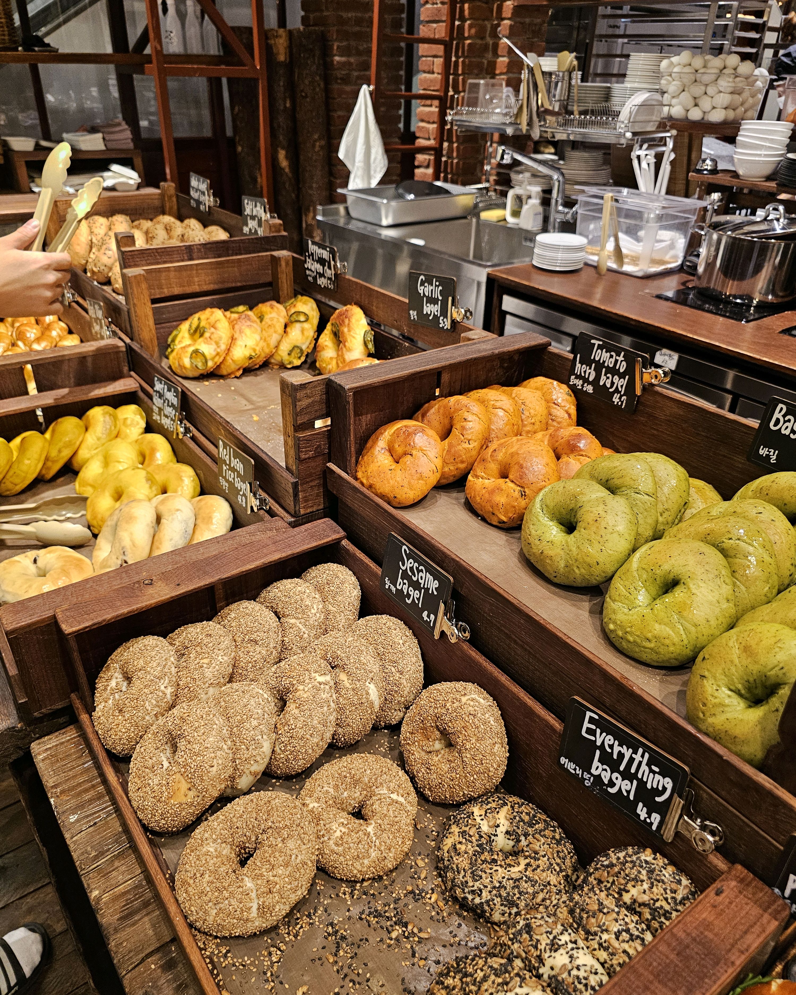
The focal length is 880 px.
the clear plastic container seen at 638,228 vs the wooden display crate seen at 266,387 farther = The clear plastic container
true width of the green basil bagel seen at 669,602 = 0.108 metres
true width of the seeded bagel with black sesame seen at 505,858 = 0.109 metres
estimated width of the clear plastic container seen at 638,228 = 0.228 metres
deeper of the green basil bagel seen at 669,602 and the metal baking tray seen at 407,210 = The metal baking tray
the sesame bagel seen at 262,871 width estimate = 0.124 metres
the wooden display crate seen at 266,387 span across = 0.333 metres
